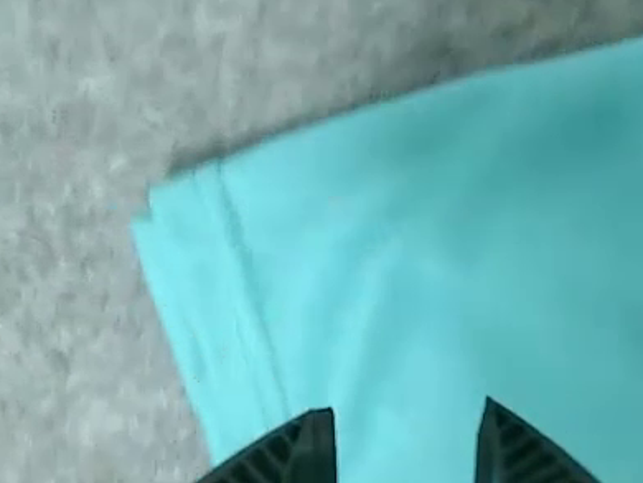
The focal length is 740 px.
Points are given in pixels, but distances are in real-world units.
How far from the spot at (30,328) is the spot at (206,119)? -> Approx. 7.5 centimeters
In this picture, how far from the camera is the spot at (30,328)? -> Approx. 21.0 centimeters
need distance the spot at (122,73) to the spot at (607,48) -> Approx. 12.4 centimeters
How distant is the spot at (551,145) from the spot at (266,282)? -> Approx. 8.3 centimeters
Along the viewing direction, how far away is the spot at (122,73)? -> Approx. 20.3 centimeters
